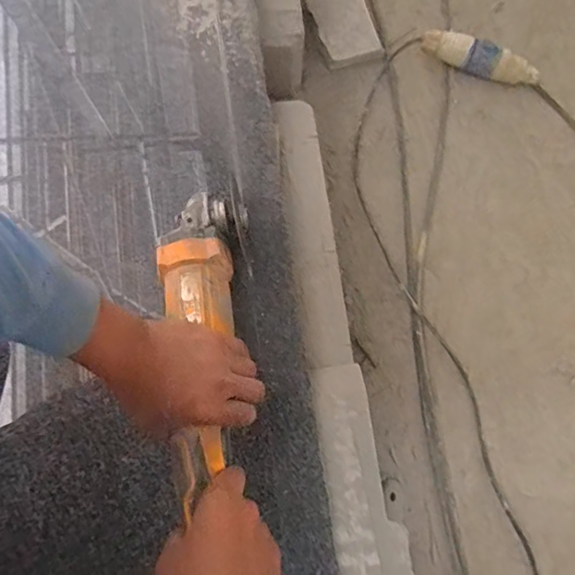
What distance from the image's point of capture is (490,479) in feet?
2.297

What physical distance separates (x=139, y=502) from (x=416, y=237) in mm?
531

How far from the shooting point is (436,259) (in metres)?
0.756

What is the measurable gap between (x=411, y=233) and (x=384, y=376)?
225 millimetres

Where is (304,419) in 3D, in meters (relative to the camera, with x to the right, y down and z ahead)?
(0.018, 0.142, 0.529)

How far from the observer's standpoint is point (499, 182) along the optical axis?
0.790 m

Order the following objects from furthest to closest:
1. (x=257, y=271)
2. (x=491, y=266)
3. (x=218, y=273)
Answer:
(x=491, y=266), (x=257, y=271), (x=218, y=273)

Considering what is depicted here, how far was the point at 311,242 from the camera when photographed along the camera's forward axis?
0.612m

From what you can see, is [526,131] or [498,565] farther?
[526,131]

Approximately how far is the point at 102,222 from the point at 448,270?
1.639 ft

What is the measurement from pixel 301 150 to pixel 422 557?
1.882 feet

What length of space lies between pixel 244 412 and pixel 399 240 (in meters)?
0.438

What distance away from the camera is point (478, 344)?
0.737m

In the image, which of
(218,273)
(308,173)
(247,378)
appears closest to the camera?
(247,378)

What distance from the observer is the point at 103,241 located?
1.883ft

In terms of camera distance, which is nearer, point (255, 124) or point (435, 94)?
point (255, 124)

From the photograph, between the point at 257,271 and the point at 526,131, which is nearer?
the point at 257,271

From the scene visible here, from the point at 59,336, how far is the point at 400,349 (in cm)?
52.0

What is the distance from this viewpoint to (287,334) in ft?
1.790

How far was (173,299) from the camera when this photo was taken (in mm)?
465

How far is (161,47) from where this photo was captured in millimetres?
630

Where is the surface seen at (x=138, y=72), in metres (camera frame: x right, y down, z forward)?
(-0.189, -0.273, 0.622)

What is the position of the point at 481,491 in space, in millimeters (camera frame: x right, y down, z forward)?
(275, 288, 694)
